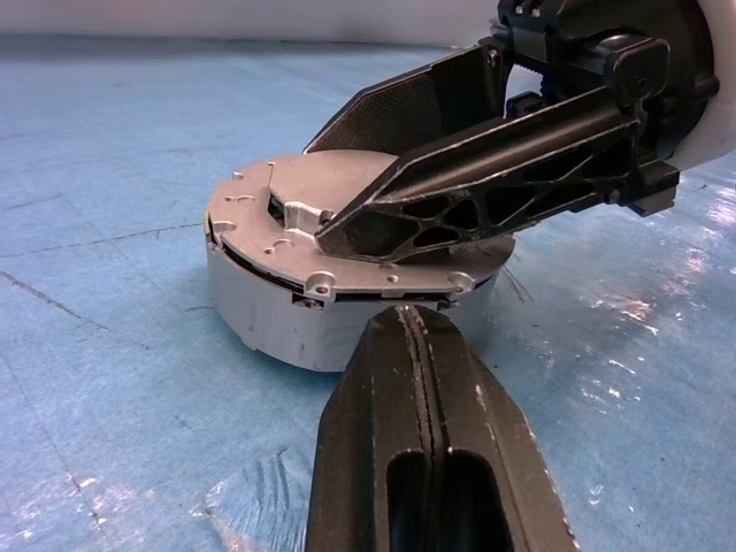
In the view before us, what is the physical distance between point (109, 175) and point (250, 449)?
6.92 inches

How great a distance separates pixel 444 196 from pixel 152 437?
92 millimetres

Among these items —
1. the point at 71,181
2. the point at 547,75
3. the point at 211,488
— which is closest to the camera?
the point at 211,488

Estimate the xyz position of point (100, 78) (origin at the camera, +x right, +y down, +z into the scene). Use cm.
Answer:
(-20.7, -15.6, 35.0)

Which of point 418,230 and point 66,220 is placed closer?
point 418,230

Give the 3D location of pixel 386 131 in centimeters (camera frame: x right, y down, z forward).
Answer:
(0.7, -4.9, 15.3)

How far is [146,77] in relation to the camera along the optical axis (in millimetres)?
371

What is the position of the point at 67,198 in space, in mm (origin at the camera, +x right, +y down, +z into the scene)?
(-134, -36, 202)

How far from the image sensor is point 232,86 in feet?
1.25

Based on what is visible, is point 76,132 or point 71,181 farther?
point 76,132

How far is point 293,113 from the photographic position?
1.139ft

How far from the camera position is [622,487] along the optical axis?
0.385 ft

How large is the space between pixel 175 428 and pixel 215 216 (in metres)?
0.06

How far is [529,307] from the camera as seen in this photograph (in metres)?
0.18

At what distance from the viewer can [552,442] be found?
0.13m

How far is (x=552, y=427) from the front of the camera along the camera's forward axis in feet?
0.43

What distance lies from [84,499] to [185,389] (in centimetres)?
3.4

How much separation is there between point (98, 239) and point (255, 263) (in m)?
0.10

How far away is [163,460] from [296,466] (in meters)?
0.03

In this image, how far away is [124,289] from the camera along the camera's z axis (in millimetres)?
157

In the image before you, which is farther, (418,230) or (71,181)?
(71,181)

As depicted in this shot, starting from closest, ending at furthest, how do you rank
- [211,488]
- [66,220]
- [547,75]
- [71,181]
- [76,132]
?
[211,488], [547,75], [66,220], [71,181], [76,132]

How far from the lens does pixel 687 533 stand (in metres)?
0.11
